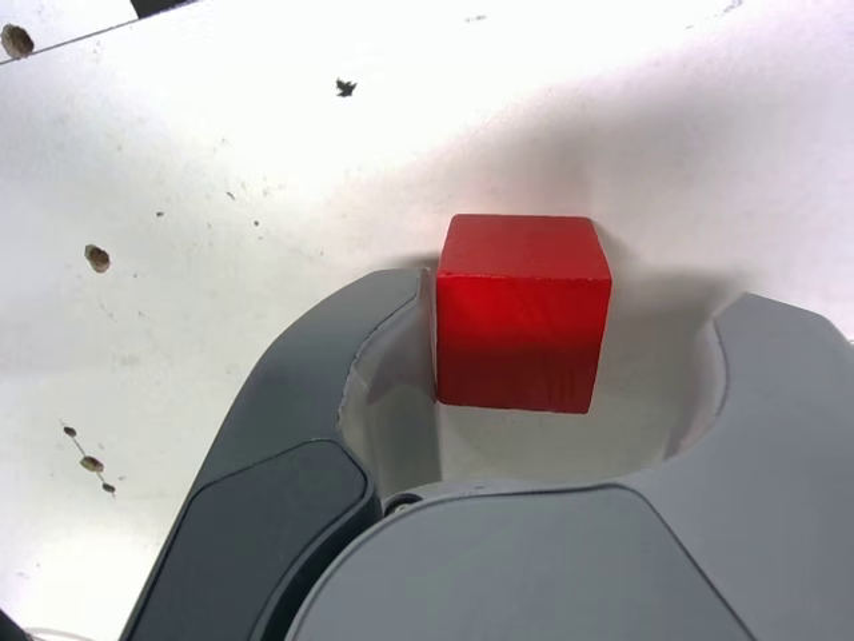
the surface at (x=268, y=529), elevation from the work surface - 0.11 metres.
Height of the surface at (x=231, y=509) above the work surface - 0.11 metres.
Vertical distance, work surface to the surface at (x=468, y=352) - 0.04 metres.
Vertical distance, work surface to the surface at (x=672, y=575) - 0.11 metres.
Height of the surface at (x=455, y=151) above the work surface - 0.00 metres.
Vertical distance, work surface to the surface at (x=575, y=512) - 0.10 metres.
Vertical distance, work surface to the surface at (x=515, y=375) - 0.04 metres.
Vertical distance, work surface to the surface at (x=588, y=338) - 0.04 metres.
